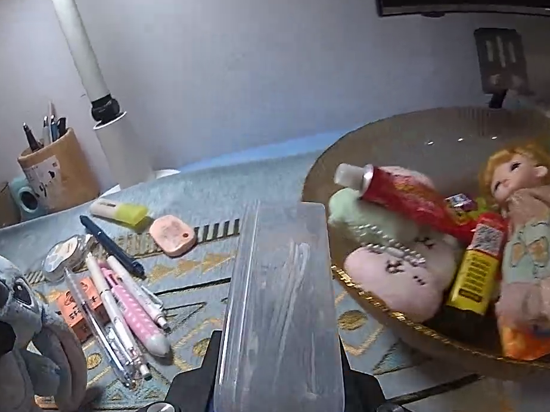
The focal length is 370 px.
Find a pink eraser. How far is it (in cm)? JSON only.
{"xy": [173, 233], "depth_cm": 33.2}
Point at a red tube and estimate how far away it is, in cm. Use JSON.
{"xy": [411, 194], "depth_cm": 18.4}
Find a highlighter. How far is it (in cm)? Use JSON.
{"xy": [125, 212], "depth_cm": 35.4}
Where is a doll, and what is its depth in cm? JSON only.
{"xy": [542, 230], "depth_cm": 14.8}
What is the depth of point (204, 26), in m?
0.377
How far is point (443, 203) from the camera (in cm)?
19.1
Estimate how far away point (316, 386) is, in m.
0.084
